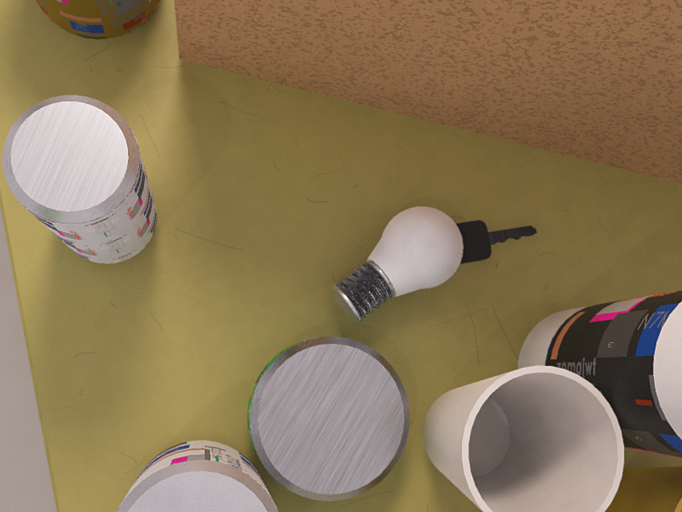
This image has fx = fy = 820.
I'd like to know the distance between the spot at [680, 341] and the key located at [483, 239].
7.0 inches
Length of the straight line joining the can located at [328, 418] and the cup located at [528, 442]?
4.5 inches
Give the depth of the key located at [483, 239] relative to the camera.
19.2 inches
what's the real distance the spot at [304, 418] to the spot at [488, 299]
5.3 inches
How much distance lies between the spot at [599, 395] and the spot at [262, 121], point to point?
9.5 inches
